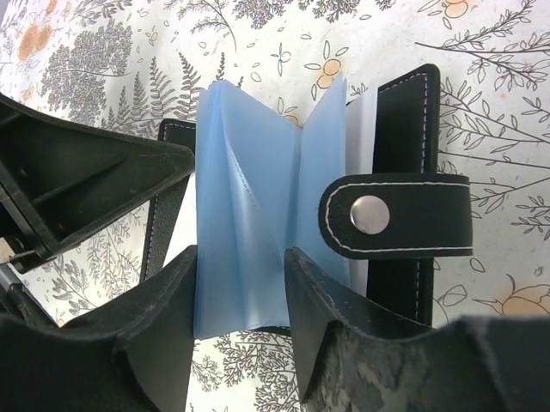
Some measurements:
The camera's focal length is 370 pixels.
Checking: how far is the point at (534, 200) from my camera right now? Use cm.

Depth: 14.0 cm.

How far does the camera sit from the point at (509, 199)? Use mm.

144 mm or so.

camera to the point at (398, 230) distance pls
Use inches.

Maybe 4.2 in.

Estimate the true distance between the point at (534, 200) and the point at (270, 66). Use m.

About 0.145 m.

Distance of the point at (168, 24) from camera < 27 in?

Yes.

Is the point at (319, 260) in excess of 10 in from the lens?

No.

